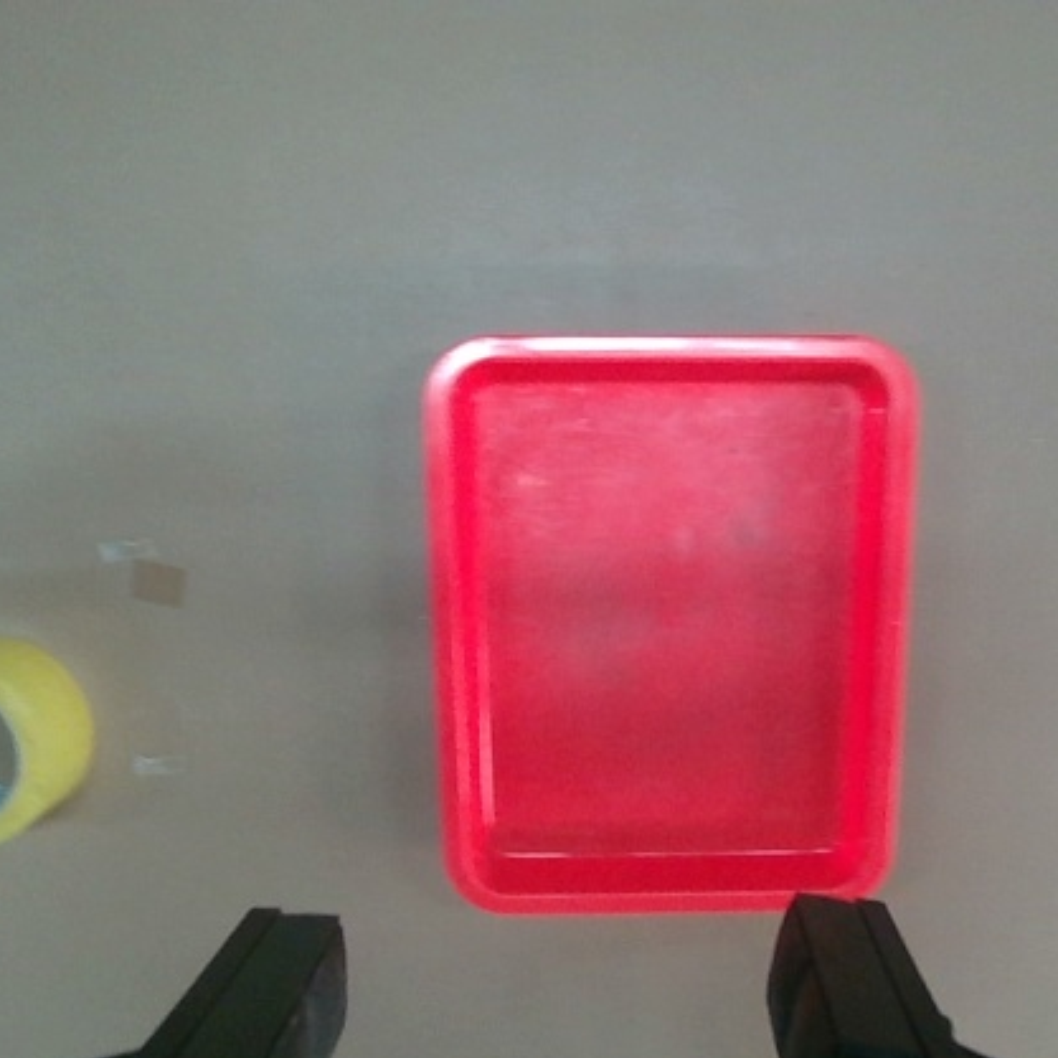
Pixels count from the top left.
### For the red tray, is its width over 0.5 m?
No.

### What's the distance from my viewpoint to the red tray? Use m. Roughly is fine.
0.57 m.

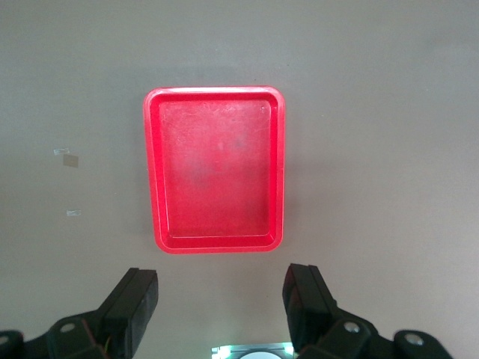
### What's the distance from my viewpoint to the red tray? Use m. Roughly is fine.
0.58 m.

